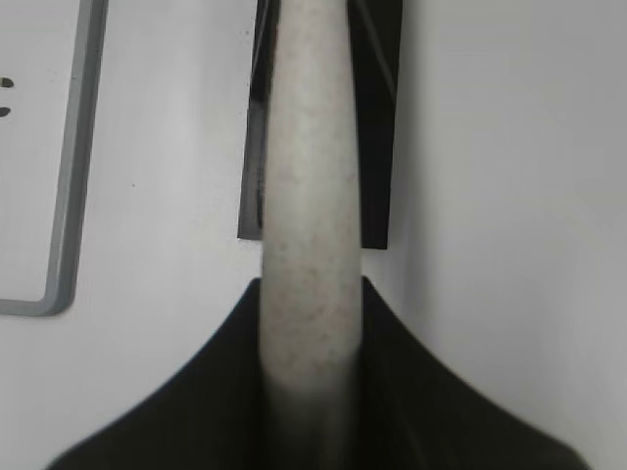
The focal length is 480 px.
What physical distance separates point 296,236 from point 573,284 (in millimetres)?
206

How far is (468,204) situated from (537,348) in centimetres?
7.8

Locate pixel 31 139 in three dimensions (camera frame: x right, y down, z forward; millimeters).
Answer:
(-147, -40, 251)

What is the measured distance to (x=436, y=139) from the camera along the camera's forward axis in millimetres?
250

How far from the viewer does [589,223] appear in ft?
0.801

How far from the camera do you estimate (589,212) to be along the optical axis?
0.802 feet

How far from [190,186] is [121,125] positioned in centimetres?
4.9

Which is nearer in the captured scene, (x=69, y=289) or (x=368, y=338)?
(x=368, y=338)

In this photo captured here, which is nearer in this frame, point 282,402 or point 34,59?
point 282,402

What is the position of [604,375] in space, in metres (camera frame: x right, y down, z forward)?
(0.142, 0.078, 0.238)

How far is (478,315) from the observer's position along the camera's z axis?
24.2 cm

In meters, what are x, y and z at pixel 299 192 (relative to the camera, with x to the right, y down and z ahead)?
(-0.003, -0.004, 0.087)

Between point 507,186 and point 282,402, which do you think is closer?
point 282,402

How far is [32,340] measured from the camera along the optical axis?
24.8 cm

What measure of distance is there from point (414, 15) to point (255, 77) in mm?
91

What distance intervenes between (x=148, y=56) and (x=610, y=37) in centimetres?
24.3

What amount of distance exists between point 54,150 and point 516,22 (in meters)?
0.249

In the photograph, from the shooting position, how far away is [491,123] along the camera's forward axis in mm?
250

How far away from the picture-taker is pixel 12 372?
0.811 feet

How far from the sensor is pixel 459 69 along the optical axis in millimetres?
253

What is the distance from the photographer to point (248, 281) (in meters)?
0.247
